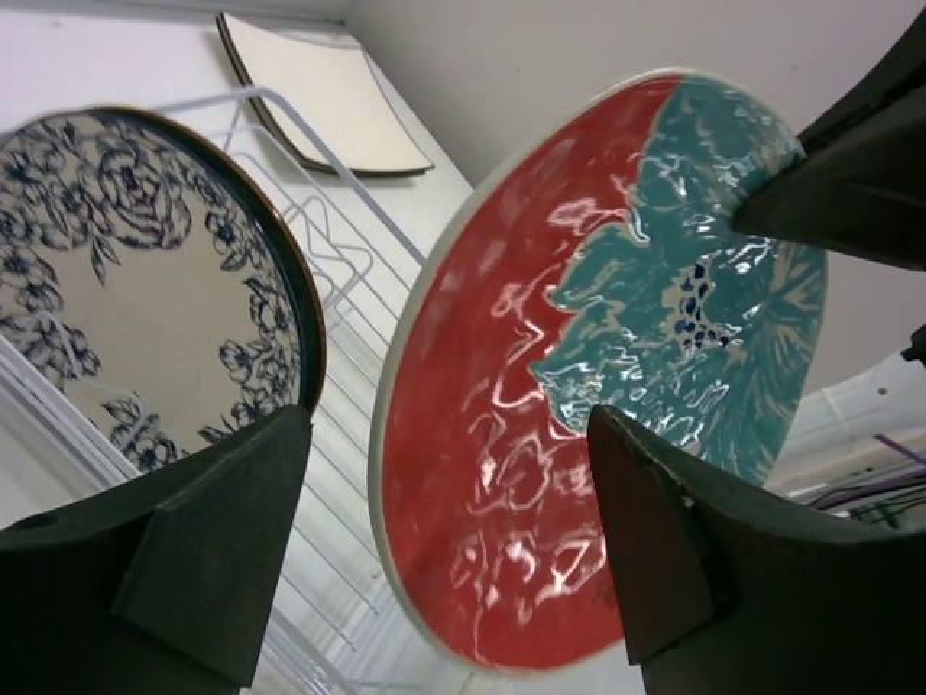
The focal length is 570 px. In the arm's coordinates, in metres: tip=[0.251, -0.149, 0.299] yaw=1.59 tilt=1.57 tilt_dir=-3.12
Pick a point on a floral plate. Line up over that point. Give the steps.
Floral plate: at (593, 278)
Where the gripper would land: (444, 417)
Offset right in the image ≈ 0.033 m
Offset up in the image ≈ 0.048 m
Image right, in the arm's axes = (cos(yaw), sin(yaw)) = (cos(1.59), sin(1.59)) = (-0.019, 1.000)
Image up, in the arm's axes = (-sin(yaw), cos(yaw)) = (-1.000, -0.019)
Move = offset right × image right + offset up × image up = 0.033 × (-0.019, 1.000) + 0.048 × (-1.000, -0.019) = (-0.049, 0.032) m
Target = tip + move = (0.251, -0.149) + (-0.049, 0.032) = (0.202, -0.117) m
Distance to move = √((-0.049)² + 0.032²) = 0.059 m
Lined up already (within 0.02 m)? 0.059 ≥ 0.02, so no
